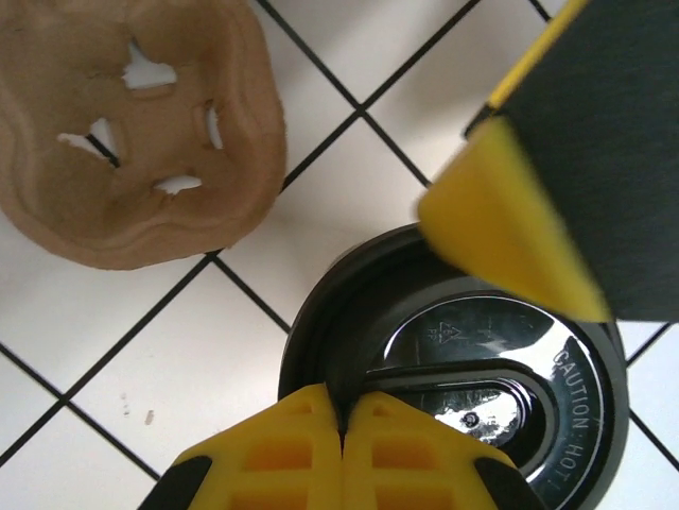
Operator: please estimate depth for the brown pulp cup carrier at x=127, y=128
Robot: 18.7 centimetres
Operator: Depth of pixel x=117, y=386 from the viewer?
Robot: 20.3 centimetres
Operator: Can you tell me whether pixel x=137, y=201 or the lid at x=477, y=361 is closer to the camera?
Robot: The lid at x=477, y=361
